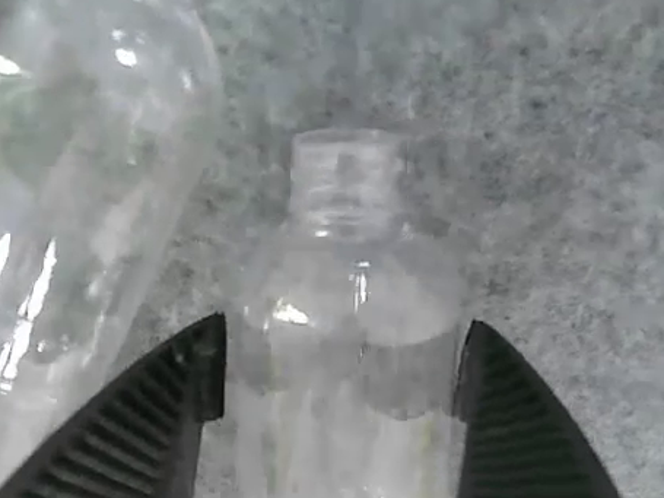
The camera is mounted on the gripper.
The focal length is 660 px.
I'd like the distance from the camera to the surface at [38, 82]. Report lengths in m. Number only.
0.126
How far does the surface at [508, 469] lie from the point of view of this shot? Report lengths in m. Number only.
0.096
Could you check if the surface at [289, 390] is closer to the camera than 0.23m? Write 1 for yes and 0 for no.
1
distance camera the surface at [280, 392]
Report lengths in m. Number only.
0.144
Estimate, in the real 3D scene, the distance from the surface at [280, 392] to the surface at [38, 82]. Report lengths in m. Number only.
0.081
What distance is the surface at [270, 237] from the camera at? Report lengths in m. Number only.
0.141
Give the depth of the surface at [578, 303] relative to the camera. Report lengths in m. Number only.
0.152
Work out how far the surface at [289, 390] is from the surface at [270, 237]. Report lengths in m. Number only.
0.034
